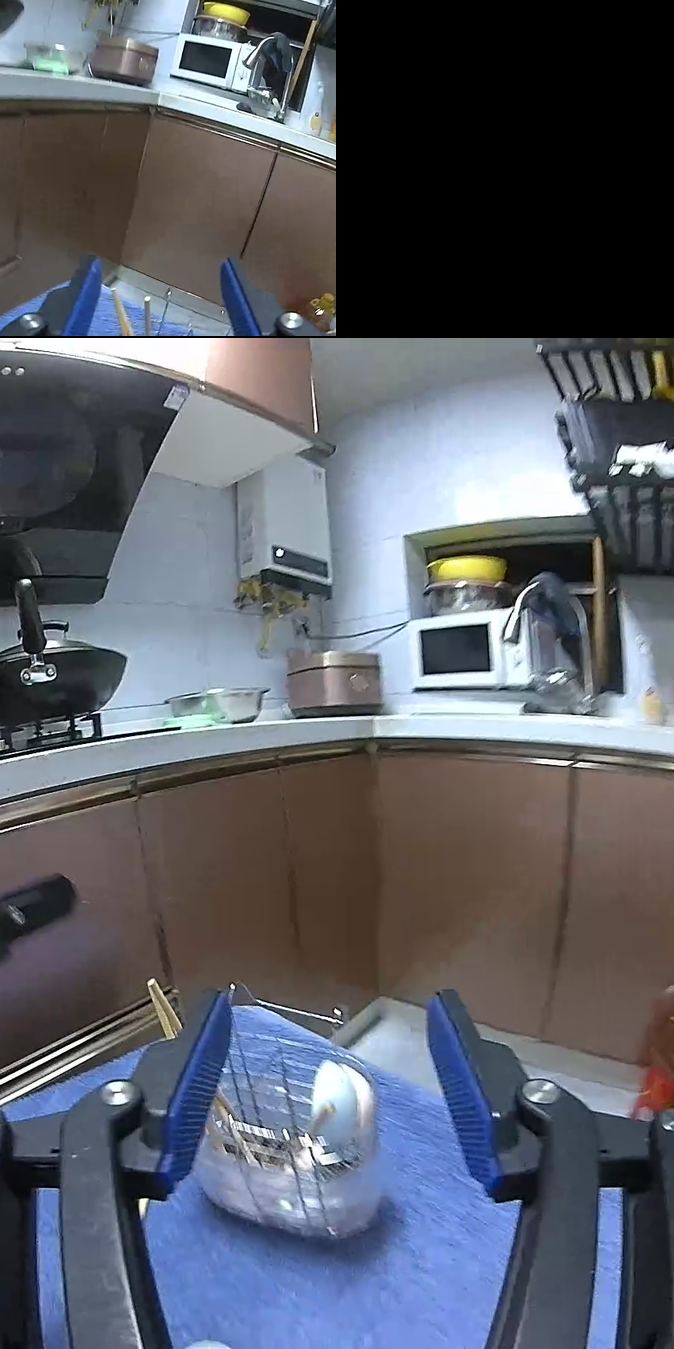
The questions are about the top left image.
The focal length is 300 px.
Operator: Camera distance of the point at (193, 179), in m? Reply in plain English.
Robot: From the lens, the point at (193, 179) is about 1.050 meters away.
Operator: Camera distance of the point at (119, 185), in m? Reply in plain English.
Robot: From the lens, the point at (119, 185) is about 0.983 meters away.
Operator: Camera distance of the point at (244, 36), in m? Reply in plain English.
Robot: From the lens, the point at (244, 36) is about 1.524 meters away.
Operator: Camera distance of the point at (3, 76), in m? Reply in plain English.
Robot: From the lens, the point at (3, 76) is about 0.415 meters away.
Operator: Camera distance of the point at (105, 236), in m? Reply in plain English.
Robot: From the lens, the point at (105, 236) is about 0.996 meters away.
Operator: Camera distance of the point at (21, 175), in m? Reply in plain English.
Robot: From the lens, the point at (21, 175) is about 0.541 meters away.
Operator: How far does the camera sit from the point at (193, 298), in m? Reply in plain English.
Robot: The estimated depth of the point at (193, 298) from the camera is 1.126 meters.
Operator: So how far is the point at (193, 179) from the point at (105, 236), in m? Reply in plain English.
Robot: The point at (105, 236) lies at a distance from the point at (193, 179) of about 0.361 meters.
